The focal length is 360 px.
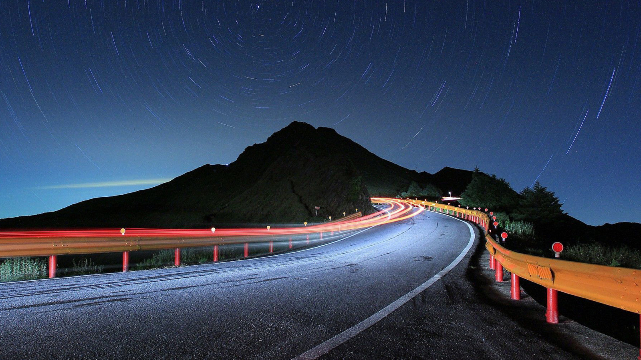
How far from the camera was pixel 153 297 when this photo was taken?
19.0 feet

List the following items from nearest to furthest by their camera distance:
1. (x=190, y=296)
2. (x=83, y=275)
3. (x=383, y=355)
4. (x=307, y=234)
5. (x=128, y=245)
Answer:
(x=383, y=355)
(x=190, y=296)
(x=83, y=275)
(x=128, y=245)
(x=307, y=234)

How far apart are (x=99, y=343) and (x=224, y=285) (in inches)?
126

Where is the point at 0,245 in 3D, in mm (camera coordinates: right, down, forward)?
(-7550, 1555, 8531)

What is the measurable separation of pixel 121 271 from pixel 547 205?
4688cm

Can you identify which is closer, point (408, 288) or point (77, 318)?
point (77, 318)

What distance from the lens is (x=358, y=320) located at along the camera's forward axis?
447cm

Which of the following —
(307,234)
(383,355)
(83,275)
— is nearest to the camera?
(383,355)

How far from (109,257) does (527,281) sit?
20631mm

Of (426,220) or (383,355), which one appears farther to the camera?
(426,220)

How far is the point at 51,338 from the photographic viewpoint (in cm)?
379

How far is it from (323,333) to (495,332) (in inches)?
77.5

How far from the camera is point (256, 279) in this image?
7406 millimetres

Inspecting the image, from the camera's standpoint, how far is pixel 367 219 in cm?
3859

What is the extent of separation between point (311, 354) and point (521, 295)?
4328mm

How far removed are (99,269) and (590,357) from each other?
11.5m

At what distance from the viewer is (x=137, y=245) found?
11031 millimetres

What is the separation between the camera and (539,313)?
4.97 meters

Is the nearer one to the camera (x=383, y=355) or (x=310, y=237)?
(x=383, y=355)

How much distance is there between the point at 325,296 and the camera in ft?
19.1

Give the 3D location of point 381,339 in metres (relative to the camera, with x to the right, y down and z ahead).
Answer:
(0.64, 1.67, 3.79)

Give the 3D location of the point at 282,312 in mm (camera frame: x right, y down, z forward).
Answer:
(-508, 1781, 4848)

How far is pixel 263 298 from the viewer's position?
571cm
